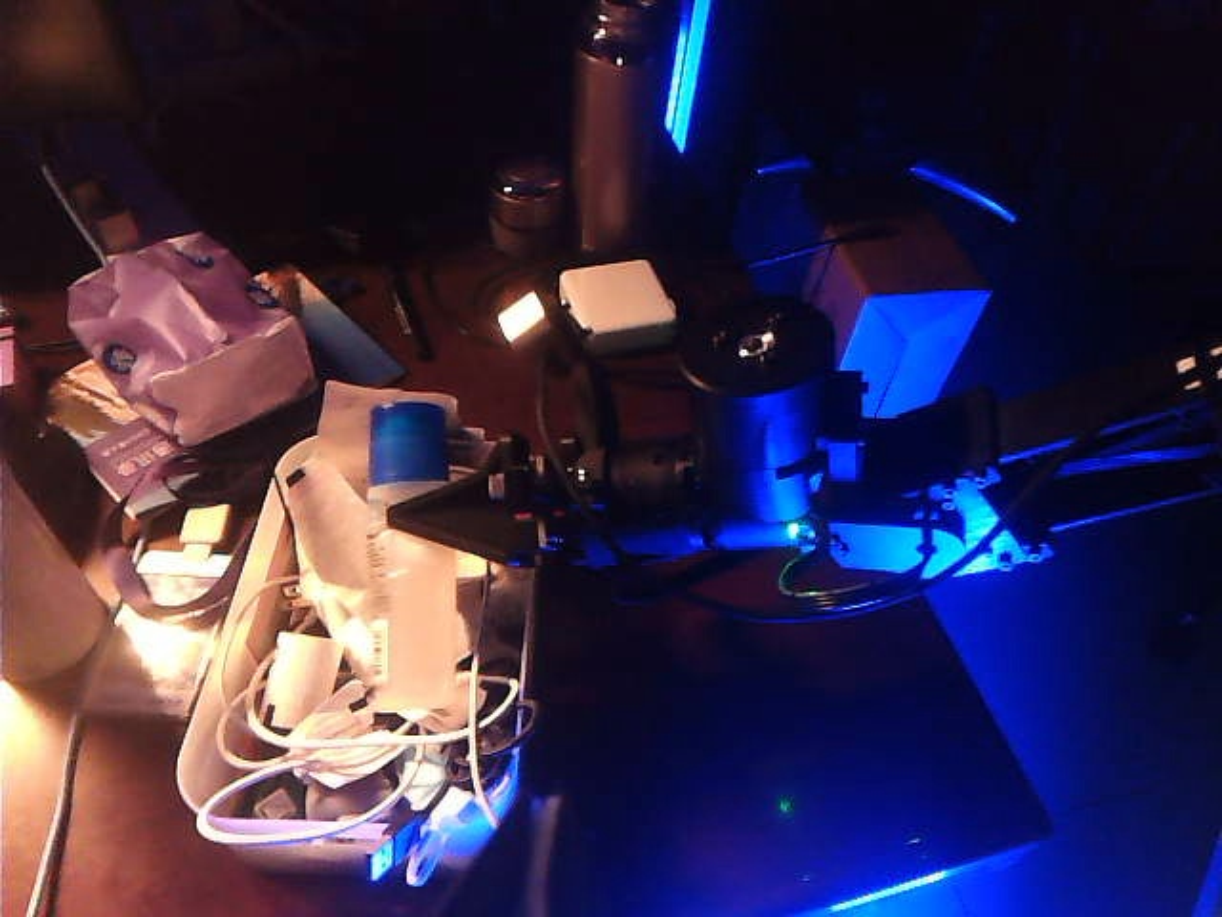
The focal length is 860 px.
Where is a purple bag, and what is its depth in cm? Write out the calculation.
Location: (188, 335)
Endpoints: (126, 253), (256, 416)
Size in pixels = √((256 - 126)² + (416 - 253)²) = 208 px
True size ≈ 13.8 cm
Depth = focal length · true size / size in pixels = 860 · 13.8 / 208 = 57.1 cm
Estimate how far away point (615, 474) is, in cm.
38.9
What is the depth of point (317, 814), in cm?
41.2
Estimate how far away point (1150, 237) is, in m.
1.857
